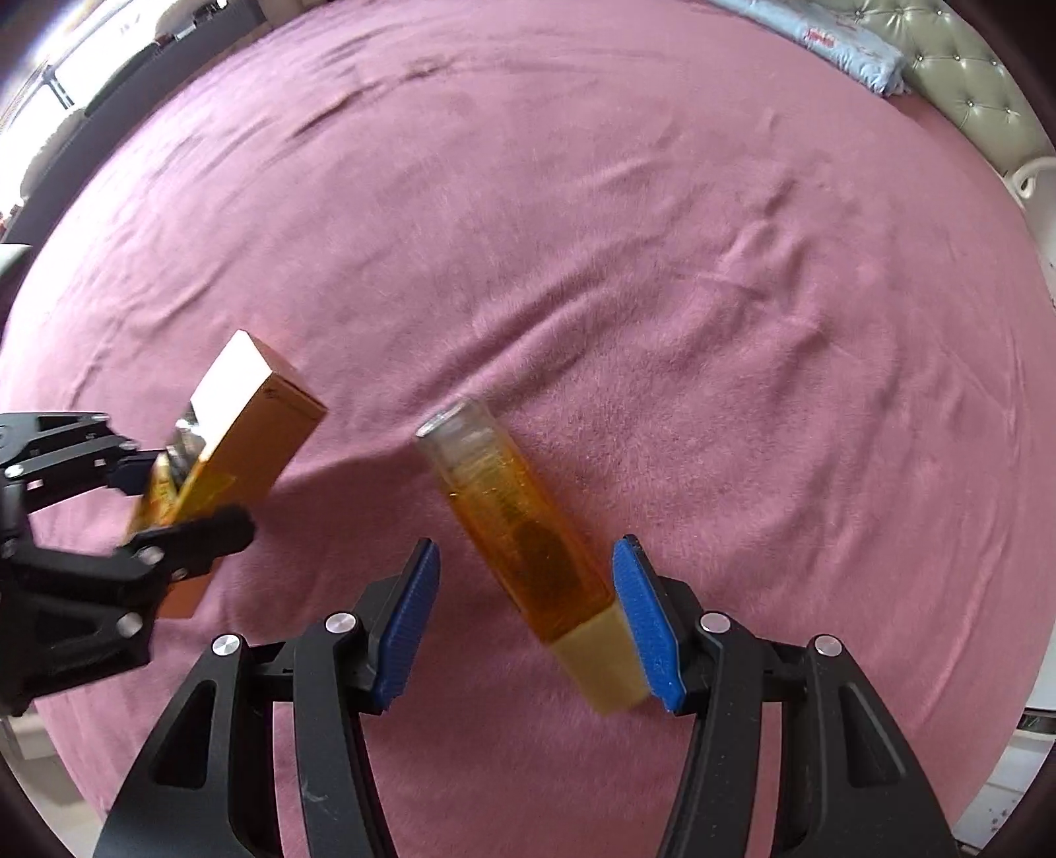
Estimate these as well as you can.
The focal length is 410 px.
Prompt: To pick up the bottle at column 533, row 549, how wide is it across? Tell me briefly.
Response: Around 3.0cm, I'd say.

